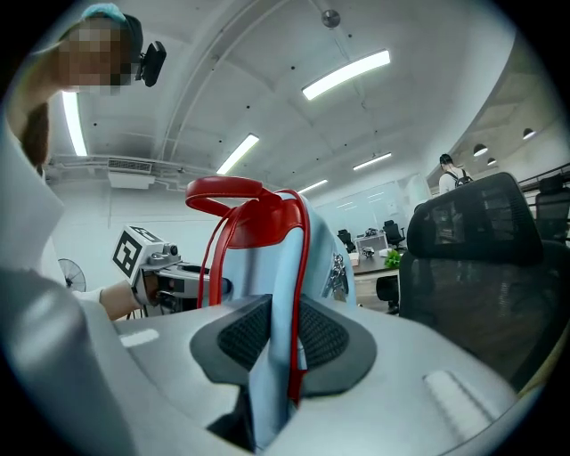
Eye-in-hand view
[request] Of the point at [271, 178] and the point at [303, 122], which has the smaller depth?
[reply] The point at [303, 122].
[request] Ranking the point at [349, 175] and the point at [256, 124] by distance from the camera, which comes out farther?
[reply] The point at [349, 175].
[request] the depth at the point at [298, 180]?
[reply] 5.60 metres.
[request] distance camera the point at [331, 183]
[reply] 5.54 metres.
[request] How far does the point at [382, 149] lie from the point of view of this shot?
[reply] 4.03 metres.
